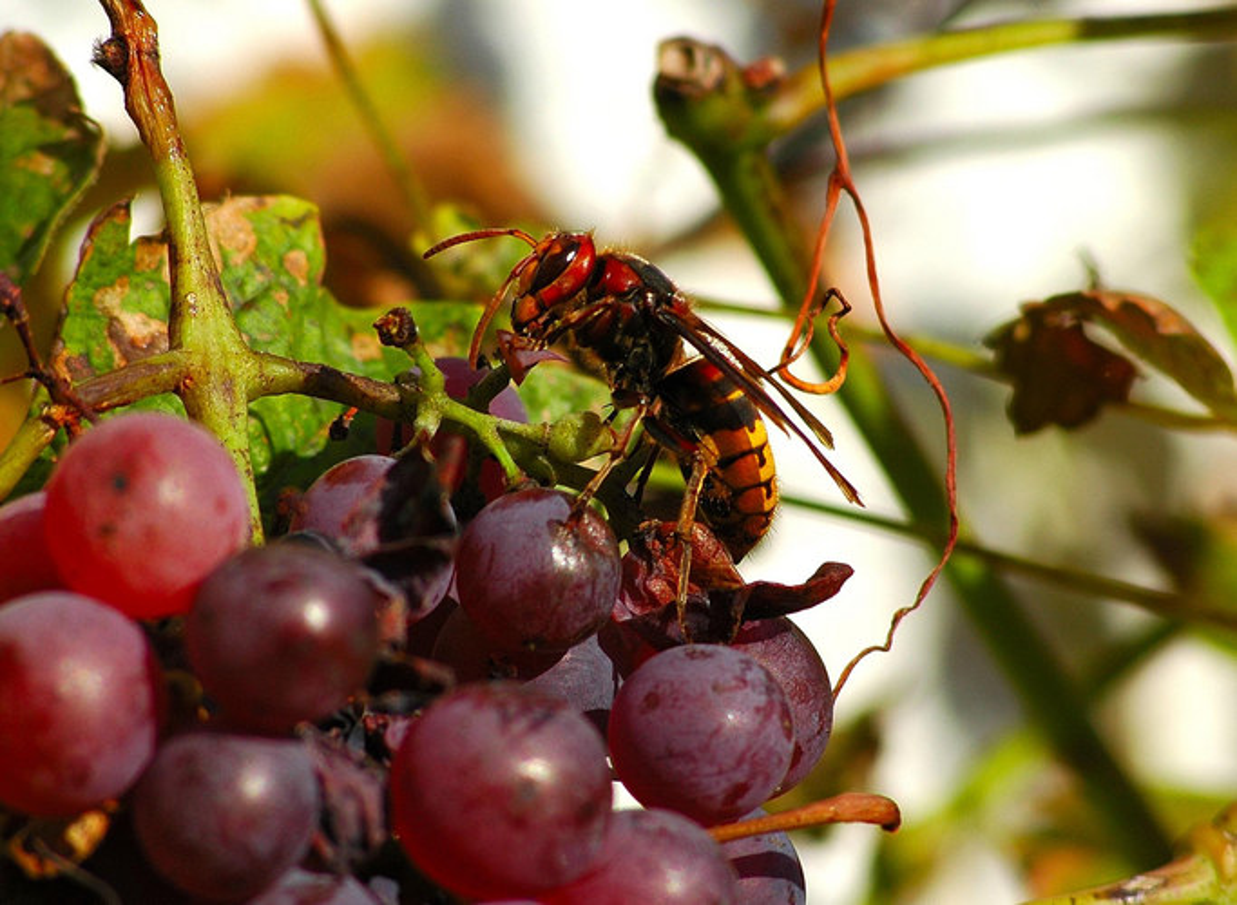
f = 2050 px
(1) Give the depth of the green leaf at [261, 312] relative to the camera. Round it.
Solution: 18 cm
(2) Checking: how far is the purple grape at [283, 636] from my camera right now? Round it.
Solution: 13 cm
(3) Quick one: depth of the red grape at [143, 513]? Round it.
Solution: 13 cm
